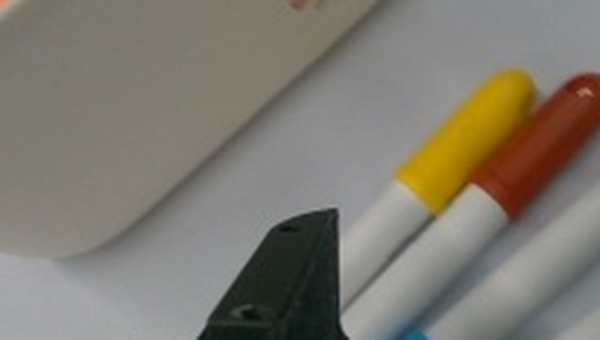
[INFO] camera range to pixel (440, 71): 196 millimetres
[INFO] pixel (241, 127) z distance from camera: 203 millimetres
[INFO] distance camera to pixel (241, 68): 184 millimetres
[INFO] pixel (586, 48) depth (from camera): 182 millimetres
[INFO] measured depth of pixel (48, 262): 218 millimetres
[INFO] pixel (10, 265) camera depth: 222 millimetres
